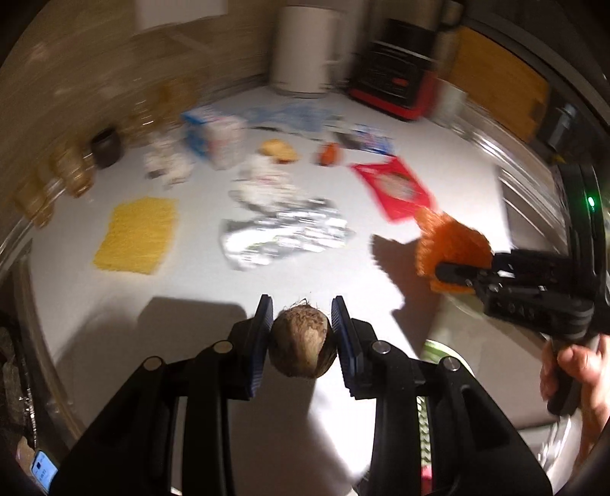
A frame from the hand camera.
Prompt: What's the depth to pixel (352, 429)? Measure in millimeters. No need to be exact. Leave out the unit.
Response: 141

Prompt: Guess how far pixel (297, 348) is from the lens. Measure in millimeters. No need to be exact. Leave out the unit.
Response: 92

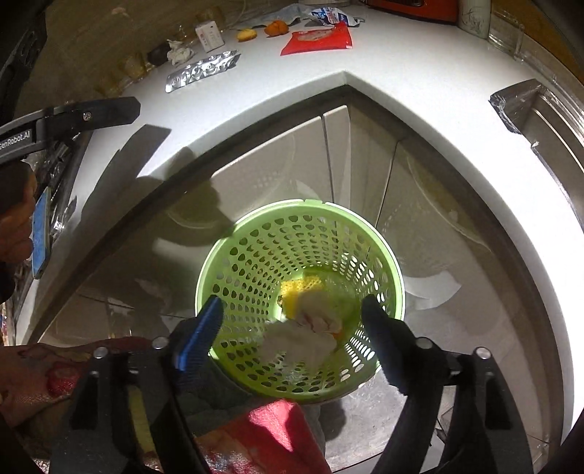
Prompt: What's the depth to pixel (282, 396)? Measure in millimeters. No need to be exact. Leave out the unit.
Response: 222

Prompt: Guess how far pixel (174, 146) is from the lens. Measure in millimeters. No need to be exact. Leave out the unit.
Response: 178

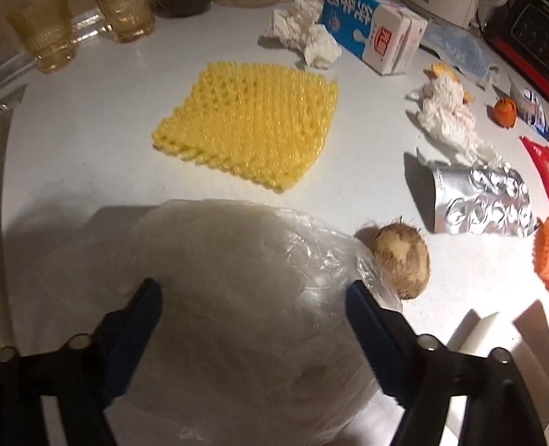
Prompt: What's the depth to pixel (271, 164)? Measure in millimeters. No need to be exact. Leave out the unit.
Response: 151

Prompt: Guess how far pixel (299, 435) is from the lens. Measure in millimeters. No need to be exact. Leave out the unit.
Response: 95

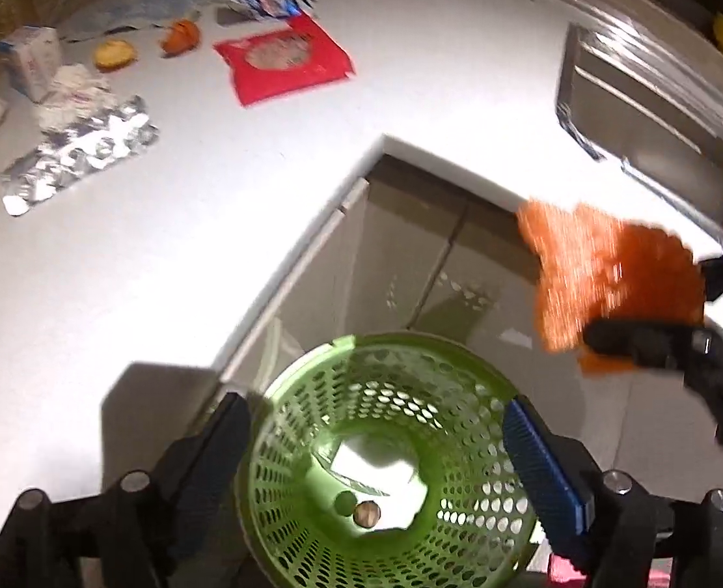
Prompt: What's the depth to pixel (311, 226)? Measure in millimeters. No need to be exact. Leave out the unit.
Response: 212

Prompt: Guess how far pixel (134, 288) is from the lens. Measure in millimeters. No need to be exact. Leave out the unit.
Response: 181

